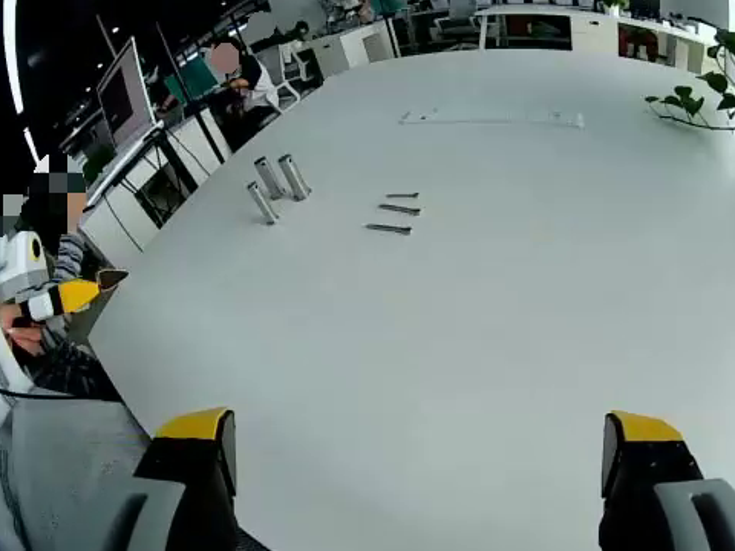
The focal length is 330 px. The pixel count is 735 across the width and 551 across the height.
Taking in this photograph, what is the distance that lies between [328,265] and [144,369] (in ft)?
0.830

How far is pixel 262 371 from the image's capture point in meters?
0.261

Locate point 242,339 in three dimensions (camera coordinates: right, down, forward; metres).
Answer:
(-0.120, 0.060, 0.290)

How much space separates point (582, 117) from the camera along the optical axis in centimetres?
40.7

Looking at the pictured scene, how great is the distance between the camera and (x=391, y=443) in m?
0.199

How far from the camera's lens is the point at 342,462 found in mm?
197

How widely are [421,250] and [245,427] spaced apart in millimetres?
224

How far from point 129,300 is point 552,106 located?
763 mm

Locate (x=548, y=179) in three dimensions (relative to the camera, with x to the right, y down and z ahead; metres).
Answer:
(0.209, -0.113, 0.324)

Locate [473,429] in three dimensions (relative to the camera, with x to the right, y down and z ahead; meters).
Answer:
(0.068, 0.103, 0.189)

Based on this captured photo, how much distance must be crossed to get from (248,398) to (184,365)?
0.099 m

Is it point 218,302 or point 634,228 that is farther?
point 218,302

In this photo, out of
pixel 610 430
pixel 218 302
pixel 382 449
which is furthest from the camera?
pixel 218 302

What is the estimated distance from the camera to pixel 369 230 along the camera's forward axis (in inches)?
13.35

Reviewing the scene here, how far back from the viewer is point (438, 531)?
151 millimetres

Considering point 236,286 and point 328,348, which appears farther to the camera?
point 236,286

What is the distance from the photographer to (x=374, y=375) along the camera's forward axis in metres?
0.234

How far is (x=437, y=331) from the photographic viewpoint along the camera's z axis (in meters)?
0.244

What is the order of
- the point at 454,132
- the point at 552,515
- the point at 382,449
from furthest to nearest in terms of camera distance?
1. the point at 454,132
2. the point at 382,449
3. the point at 552,515

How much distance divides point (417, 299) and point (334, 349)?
0.264ft

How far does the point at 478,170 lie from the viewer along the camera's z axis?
363mm

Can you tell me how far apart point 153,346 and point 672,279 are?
0.555 meters

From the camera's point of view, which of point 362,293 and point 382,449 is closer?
point 382,449
